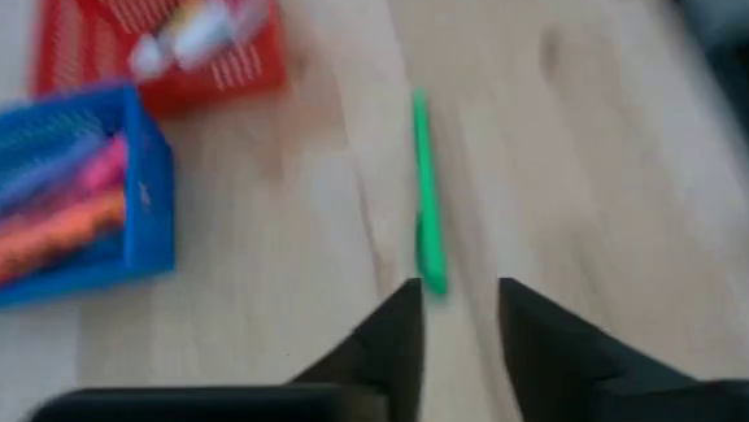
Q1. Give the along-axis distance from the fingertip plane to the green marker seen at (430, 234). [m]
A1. 0.148

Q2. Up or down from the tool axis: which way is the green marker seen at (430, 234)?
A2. down

